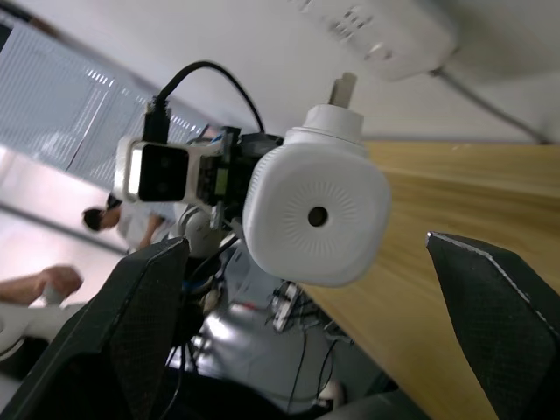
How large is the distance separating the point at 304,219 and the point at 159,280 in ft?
0.206

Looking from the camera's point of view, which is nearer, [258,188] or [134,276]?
[134,276]

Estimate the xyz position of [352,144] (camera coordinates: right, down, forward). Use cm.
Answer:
(3.0, -2.6, 14.0)

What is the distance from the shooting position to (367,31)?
0.803ft

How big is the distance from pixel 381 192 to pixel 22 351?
15.01 inches

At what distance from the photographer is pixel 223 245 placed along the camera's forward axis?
395 mm

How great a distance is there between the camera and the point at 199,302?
1.382 feet

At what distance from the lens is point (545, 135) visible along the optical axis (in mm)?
347

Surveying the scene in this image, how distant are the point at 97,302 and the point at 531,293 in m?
0.082

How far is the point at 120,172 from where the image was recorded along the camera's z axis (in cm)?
23.2

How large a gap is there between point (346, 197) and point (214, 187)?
0.465 feet

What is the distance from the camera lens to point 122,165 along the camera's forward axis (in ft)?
0.742

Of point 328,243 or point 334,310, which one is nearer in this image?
point 328,243

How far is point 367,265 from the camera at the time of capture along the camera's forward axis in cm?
13.2

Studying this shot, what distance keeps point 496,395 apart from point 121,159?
22.8 centimetres

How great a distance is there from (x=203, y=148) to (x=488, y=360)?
0.221 metres

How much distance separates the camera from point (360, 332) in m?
0.479

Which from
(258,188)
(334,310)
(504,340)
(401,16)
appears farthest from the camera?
(334,310)

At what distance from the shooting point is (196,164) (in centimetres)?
25.1

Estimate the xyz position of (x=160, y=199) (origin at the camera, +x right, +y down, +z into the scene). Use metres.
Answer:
(-0.082, -0.007, 0.241)

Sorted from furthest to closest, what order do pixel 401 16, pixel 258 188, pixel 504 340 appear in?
pixel 401 16, pixel 258 188, pixel 504 340

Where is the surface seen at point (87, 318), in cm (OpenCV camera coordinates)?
(-3.4, 2.0, 6.2)

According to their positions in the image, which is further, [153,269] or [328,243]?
[328,243]
